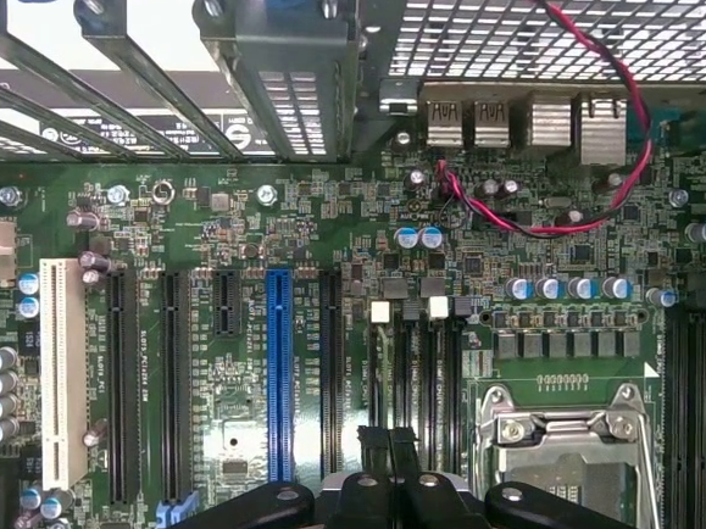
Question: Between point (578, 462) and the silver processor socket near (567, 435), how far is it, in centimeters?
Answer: About 1.5 centimeters

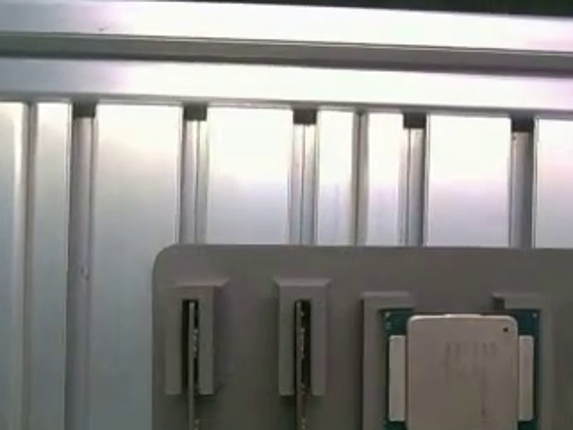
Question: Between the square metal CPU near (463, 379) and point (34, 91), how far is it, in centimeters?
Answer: About 18.2 centimeters

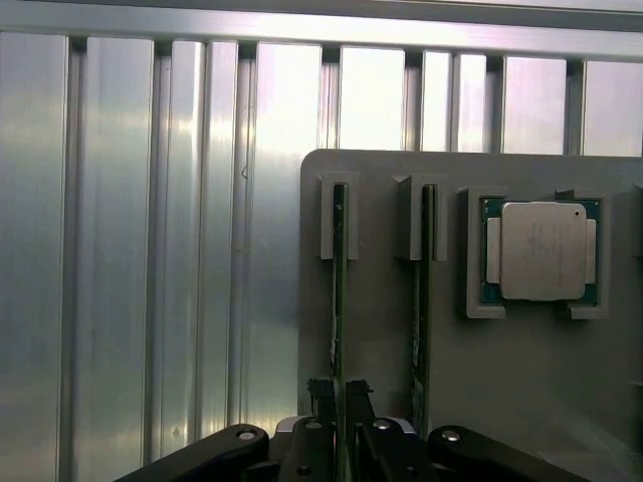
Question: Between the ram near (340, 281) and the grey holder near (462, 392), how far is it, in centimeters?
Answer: About 8.1 centimeters

